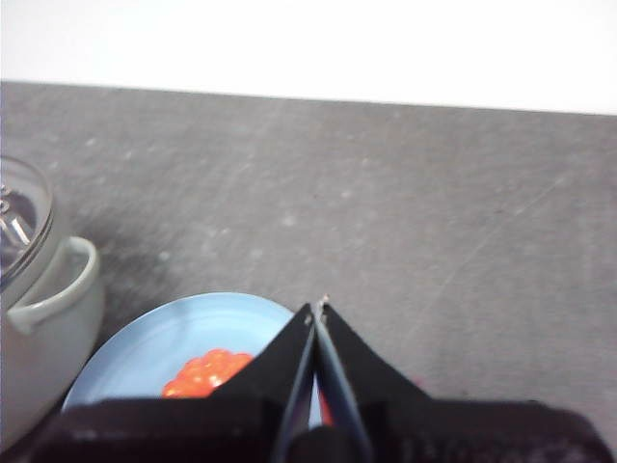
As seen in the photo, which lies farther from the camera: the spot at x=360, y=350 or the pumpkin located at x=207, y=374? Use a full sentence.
From the camera's viewpoint, the farther of the spot at x=360, y=350 and the pumpkin located at x=207, y=374 is the pumpkin located at x=207, y=374.
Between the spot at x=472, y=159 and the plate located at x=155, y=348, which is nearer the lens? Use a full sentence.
Between the plate located at x=155, y=348 and the spot at x=472, y=159, the one that comes first in depth is the plate located at x=155, y=348.
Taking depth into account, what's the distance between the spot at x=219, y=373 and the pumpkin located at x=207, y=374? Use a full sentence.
The distance of the spot at x=219, y=373 from the pumpkin located at x=207, y=374 is about 0.8 cm.
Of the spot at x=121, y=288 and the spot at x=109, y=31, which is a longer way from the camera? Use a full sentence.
Comparing the spot at x=109, y=31 and the spot at x=121, y=288, the more distant object is the spot at x=109, y=31.
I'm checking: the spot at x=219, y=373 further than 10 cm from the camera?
yes
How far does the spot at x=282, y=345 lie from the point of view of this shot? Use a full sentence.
By my estimate, the spot at x=282, y=345 is 9.8 cm from the camera.
